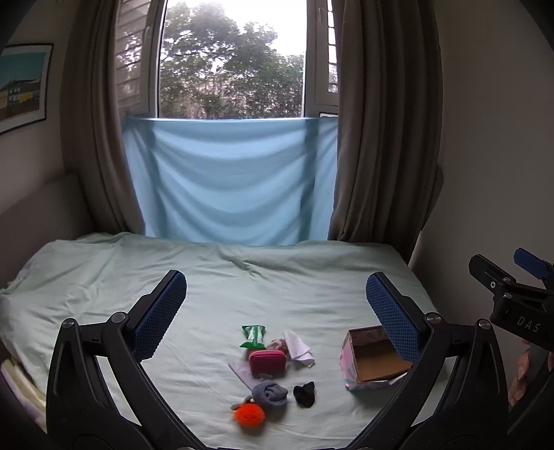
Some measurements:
Input: Distance from camera: which is greater, the bed at column 277, row 277 or the spot at pixel column 161, row 179?
(A) the bed at column 277, row 277
(B) the spot at pixel column 161, row 179
Output: (B)
Input: Relative to the camera, is the spot at pixel column 373, row 49 farther off than the spot at pixel column 243, row 138?
(A) No
(B) Yes
Output: (A)
Input: Which one is farther, camera-wise: the spot at pixel column 437, row 97 or the spot at pixel column 233, row 78?
(A) the spot at pixel column 437, row 97
(B) the spot at pixel column 233, row 78
Output: (B)
